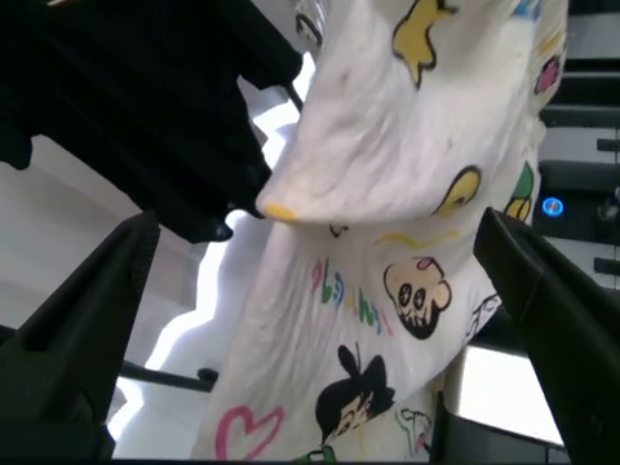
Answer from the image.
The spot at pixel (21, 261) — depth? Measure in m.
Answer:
0.931 m
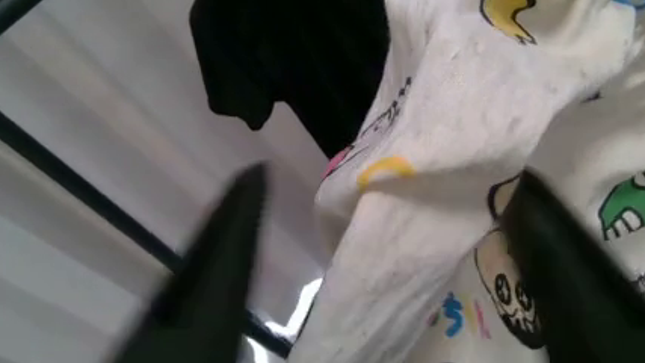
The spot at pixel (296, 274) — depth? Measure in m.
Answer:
1.354 m
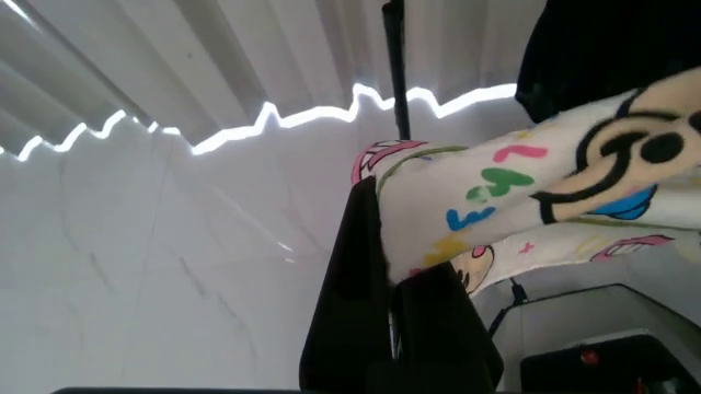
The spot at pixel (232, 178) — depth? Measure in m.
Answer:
1.260 m
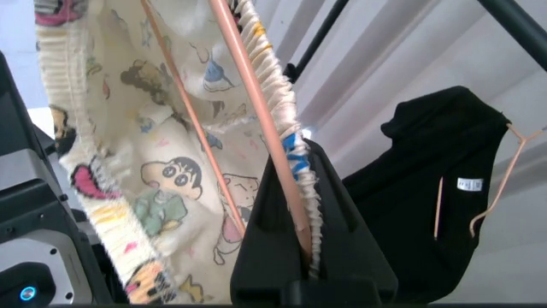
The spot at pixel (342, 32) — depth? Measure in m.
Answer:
1.069 m
